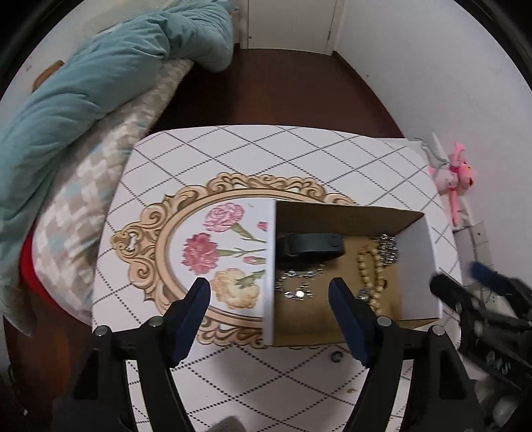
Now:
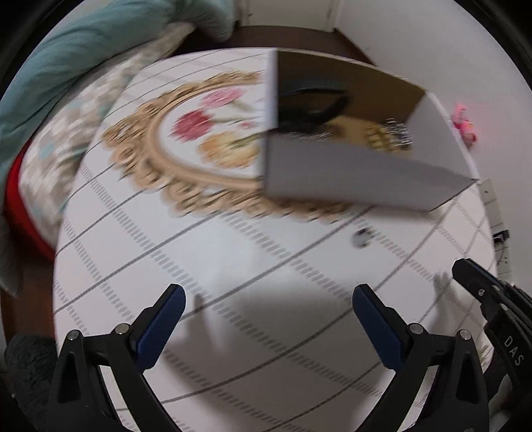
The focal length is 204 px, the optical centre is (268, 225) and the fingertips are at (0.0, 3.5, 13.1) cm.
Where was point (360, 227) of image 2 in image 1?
[335, 349]
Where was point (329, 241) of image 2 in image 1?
[312, 361]
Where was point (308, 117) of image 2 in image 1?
[303, 258]
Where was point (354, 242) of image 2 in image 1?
[331, 359]
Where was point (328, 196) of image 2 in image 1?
[313, 343]
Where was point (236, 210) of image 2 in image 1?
[243, 344]
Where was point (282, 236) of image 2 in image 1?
[278, 360]
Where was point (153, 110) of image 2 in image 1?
[158, 222]
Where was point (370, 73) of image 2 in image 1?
[364, 210]
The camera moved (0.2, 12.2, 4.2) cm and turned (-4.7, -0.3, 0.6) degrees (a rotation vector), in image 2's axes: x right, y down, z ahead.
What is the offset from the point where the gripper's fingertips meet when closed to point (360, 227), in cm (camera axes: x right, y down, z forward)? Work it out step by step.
In image 1: (335, 349)
Lens distortion: too large to triangulate
Depth ~ 15.8 cm
Right of the camera ~ 7.7 cm
Down from the camera ~ 0.1 cm
From the fingertips = (right, down, depth) - fingertips = (7.7, 0.1, 15.8) - (0.0, 3.5, 13.1) = (7.7, -3.4, 2.7) cm
If I closed now, would that point be between the fingertips? no
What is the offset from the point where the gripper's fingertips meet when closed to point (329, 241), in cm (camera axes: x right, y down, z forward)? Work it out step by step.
In image 1: (312, 361)
Lens distortion: too large to triangulate
Depth ~ 15.2 cm
Right of the camera ~ 4.7 cm
Down from the camera ~ 1.2 cm
From the fingertips = (right, down, depth) - fingertips = (4.7, 1.2, 15.2) - (0.0, 3.5, 13.1) = (4.7, -2.3, 2.1) cm
If I closed now, would that point be between the fingertips? no
